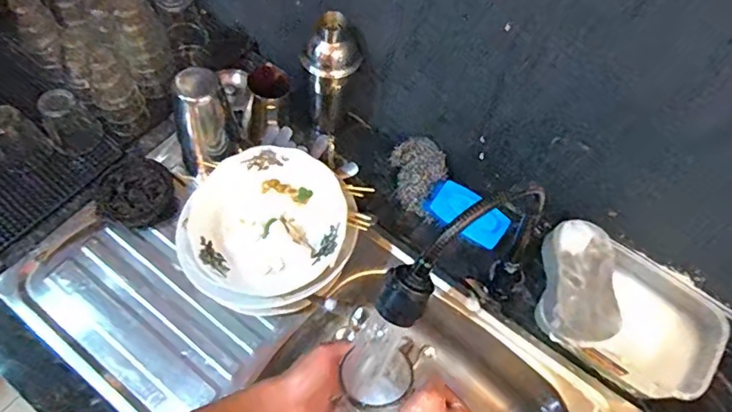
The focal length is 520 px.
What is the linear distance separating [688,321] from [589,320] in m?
0.181

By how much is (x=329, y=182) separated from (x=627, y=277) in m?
0.416

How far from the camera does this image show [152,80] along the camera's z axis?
2.502 ft

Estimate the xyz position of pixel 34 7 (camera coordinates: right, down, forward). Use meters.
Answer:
(-0.446, -0.267, 0.689)

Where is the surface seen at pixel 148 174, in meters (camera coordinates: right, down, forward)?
(-0.310, -0.044, 0.732)

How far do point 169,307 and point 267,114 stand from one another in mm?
301

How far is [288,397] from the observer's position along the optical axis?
54.2cm

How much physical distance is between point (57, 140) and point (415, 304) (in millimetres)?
579

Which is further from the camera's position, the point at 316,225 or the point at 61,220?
the point at 61,220

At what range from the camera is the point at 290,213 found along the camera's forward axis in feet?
2.085

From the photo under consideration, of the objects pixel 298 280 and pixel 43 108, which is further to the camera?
pixel 43 108

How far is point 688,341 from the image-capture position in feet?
2.216

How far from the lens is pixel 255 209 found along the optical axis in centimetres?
64.4

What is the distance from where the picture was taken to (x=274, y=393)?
53.6cm

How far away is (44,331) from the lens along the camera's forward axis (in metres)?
0.642

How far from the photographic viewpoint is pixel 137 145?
79.4 centimetres

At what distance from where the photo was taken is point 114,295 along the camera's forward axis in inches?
26.57

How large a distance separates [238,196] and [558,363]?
1.529ft

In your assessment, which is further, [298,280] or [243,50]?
[243,50]

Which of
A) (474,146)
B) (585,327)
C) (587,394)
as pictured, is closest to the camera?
(585,327)

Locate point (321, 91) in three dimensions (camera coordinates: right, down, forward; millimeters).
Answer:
(-66, -168, 772)

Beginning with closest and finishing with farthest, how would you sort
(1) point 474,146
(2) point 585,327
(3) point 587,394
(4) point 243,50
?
1. (2) point 585,327
2. (3) point 587,394
3. (1) point 474,146
4. (4) point 243,50

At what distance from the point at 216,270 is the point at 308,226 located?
0.119 m
